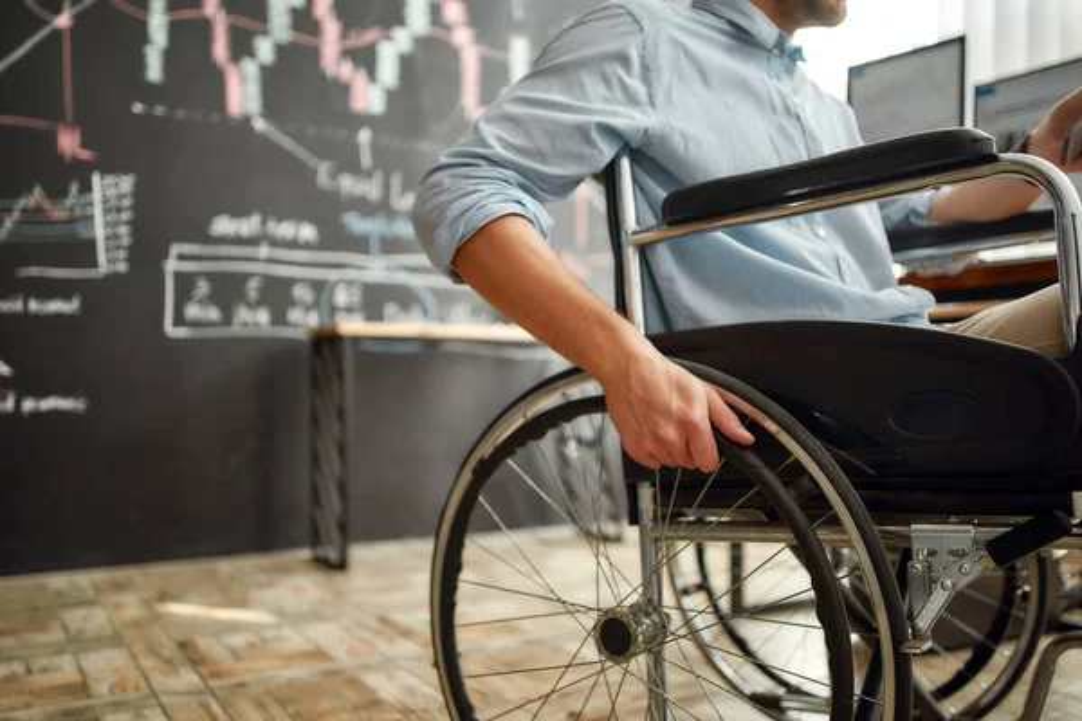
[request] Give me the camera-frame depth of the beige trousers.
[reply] about 1.74m
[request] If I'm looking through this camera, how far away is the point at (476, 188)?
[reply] about 1.81m
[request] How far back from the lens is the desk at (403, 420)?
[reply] about 4.28m
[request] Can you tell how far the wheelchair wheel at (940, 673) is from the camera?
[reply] about 2.54m
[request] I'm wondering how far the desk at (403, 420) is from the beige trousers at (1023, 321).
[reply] about 2.72m
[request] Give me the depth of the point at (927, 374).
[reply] about 1.68m
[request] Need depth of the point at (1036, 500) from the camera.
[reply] about 1.67m
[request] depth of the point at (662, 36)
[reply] about 1.92m
